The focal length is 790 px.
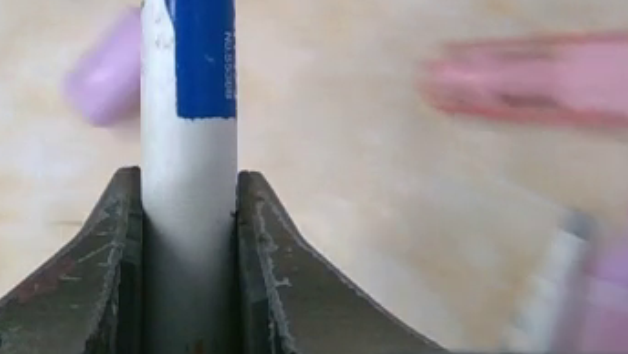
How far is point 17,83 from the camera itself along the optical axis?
285 millimetres

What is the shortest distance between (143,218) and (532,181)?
14.8cm

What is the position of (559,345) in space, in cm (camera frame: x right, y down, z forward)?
(6.3, 4.3, 22.1)

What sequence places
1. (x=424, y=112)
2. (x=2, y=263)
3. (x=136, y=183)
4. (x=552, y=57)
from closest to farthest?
(x=136, y=183)
(x=552, y=57)
(x=424, y=112)
(x=2, y=263)

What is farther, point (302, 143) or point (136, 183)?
point (302, 143)

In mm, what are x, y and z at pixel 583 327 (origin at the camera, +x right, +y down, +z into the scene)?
(69, 38, 221)

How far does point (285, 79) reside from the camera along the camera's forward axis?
0.257m

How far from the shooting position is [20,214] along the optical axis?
0.279 m

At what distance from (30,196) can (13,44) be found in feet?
0.193

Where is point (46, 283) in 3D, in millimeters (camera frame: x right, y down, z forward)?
(-31, 12, 90)

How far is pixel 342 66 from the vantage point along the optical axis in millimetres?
253

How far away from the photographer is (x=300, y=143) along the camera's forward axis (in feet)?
0.833

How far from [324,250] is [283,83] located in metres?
0.055

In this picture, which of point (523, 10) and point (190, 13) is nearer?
point (190, 13)

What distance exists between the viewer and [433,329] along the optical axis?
239mm

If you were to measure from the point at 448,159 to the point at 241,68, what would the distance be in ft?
0.240

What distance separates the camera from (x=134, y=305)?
8.5 cm

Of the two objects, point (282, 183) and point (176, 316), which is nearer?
point (176, 316)

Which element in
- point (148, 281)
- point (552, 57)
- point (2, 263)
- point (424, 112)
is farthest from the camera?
point (2, 263)

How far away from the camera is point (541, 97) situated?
22.5cm

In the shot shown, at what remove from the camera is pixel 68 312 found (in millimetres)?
82

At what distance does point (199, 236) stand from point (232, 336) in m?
0.015

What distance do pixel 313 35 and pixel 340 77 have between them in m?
0.017
